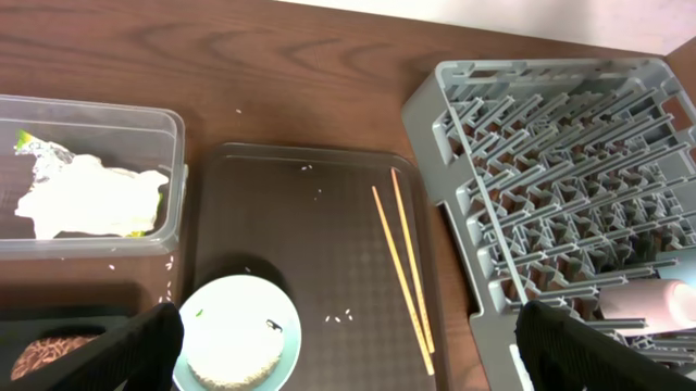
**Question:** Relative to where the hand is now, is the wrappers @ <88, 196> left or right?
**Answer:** left

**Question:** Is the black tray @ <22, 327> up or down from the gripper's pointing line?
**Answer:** down

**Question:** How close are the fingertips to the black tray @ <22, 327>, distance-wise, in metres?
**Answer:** 0.386

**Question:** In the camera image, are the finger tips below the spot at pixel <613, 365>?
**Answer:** no

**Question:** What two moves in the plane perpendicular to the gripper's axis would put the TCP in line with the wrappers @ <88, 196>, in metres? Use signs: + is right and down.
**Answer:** (-0.256, 0.079)

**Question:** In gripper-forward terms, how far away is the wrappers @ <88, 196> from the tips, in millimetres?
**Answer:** 236

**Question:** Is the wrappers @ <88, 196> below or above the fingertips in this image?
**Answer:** above

